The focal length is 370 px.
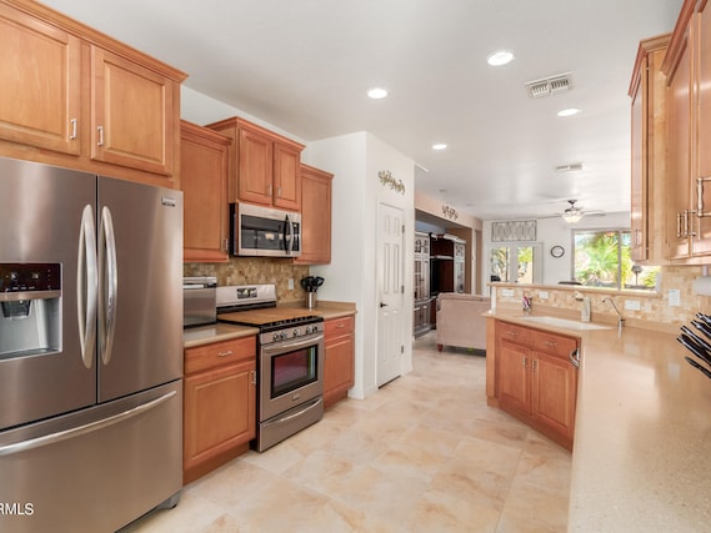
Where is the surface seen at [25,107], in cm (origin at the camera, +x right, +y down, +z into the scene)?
(-142, -68, 156)

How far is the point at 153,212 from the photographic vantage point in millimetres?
1956

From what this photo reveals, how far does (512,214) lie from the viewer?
965 cm

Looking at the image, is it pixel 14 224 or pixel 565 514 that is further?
pixel 565 514

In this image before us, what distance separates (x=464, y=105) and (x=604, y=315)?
2.13m

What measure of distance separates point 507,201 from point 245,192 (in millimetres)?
6424

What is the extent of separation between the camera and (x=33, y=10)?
158cm

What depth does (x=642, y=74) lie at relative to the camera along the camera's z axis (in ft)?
6.02

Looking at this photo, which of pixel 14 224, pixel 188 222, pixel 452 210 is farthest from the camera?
pixel 452 210

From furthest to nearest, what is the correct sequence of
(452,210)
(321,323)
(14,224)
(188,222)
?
1. (452,210)
2. (321,323)
3. (188,222)
4. (14,224)

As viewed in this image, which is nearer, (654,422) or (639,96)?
(654,422)

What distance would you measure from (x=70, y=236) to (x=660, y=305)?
3.62m

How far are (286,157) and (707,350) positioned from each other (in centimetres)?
303

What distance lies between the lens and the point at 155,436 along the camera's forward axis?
77.9 inches

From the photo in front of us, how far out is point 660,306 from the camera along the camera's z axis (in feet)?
8.89

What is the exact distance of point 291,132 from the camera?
3.92 meters

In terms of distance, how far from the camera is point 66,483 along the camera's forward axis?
161 centimetres

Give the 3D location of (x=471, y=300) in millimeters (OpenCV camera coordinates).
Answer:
(1757, 513, 5709)

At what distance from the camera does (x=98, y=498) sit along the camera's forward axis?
5.61ft

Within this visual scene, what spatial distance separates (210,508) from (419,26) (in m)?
2.99

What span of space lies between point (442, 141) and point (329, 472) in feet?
11.2

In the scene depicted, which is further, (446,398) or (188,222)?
(446,398)

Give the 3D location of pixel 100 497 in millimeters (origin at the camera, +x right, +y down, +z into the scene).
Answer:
(-1199, 1086, 1719)
